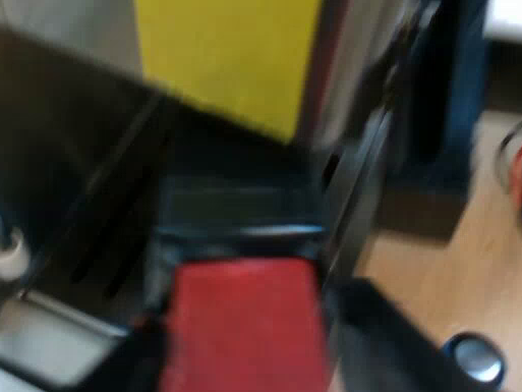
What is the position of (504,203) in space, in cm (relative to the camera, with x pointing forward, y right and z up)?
(34.8, 13.5, -0.5)

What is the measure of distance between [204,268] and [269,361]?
17 millimetres

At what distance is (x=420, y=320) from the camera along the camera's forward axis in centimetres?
30.8

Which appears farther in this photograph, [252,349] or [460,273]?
[460,273]

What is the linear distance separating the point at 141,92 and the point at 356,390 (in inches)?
8.68

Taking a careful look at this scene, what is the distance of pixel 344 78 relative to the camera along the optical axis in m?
0.082

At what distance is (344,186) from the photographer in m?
0.280

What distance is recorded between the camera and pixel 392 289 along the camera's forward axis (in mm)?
315

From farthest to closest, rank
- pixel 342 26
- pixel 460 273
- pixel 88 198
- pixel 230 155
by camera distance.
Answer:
1. pixel 460 273
2. pixel 88 198
3. pixel 230 155
4. pixel 342 26

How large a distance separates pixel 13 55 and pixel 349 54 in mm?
142

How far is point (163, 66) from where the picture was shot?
0.087 meters

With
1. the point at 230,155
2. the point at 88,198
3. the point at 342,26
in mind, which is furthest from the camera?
the point at 88,198

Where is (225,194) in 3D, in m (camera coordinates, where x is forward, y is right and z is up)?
(0.094, -0.005, 0.000)

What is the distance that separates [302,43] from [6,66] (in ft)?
0.461

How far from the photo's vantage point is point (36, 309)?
241 millimetres

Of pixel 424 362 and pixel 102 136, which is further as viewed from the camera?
pixel 102 136

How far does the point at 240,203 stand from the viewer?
0.093m

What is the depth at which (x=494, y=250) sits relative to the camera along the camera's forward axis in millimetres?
332

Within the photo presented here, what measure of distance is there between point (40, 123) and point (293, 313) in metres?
0.161

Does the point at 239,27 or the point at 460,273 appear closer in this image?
the point at 239,27

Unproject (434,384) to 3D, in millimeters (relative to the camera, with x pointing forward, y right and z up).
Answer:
(80, 22, -24)

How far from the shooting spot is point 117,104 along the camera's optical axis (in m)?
0.270
